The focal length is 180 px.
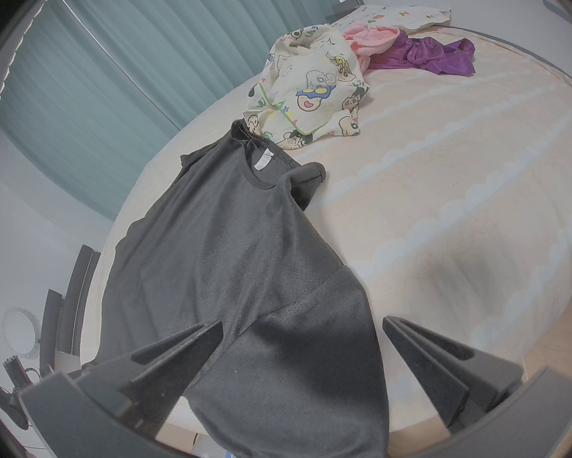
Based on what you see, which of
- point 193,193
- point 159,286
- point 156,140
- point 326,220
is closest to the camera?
point 326,220

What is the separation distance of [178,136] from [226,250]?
1137 mm

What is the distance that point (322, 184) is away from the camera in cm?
16.5

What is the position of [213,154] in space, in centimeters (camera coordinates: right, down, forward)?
(-13.5, -13.7, 29.8)

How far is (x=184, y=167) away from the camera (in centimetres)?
35.1

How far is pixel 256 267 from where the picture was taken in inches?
5.67

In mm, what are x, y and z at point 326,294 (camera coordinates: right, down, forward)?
(25, 42, 106)

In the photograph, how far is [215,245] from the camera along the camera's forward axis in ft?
0.607

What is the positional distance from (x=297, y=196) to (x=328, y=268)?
0.074m

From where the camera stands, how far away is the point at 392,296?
0.092 meters

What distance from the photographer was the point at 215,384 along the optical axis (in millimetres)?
102

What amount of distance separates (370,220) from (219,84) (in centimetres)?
165.9

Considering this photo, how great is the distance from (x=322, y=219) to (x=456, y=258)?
0.340ft

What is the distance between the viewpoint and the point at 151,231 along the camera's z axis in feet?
1.008

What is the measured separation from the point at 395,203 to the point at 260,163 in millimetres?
177

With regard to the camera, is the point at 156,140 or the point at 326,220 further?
the point at 156,140

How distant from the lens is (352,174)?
15.4 centimetres

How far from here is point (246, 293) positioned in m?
0.133

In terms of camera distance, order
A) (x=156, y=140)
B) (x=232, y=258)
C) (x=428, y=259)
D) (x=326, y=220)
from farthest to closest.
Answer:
(x=156, y=140) > (x=232, y=258) > (x=326, y=220) > (x=428, y=259)

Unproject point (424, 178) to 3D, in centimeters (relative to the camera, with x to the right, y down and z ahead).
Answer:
(11.3, -4.3, 11.7)

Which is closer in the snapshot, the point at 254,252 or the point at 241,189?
the point at 254,252

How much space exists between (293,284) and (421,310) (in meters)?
0.083

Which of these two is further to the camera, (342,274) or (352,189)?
(352,189)
